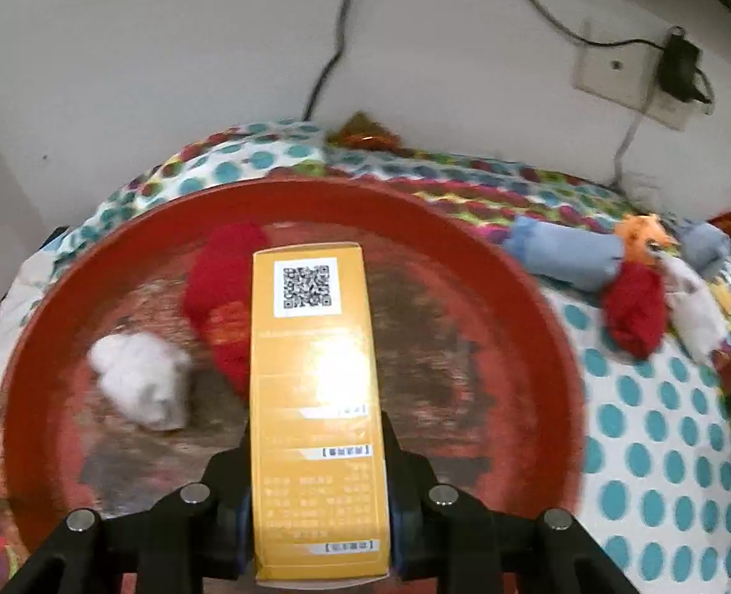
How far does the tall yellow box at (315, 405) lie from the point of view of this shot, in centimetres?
8.7 centimetres
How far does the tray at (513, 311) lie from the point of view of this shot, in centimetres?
23.3 centimetres
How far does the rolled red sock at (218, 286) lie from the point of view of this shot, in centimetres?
19.7 centimetres
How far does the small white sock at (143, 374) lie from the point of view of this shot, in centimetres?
16.3 centimetres
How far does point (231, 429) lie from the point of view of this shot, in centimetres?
18.6 centimetres
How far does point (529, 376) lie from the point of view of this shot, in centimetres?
21.6 centimetres
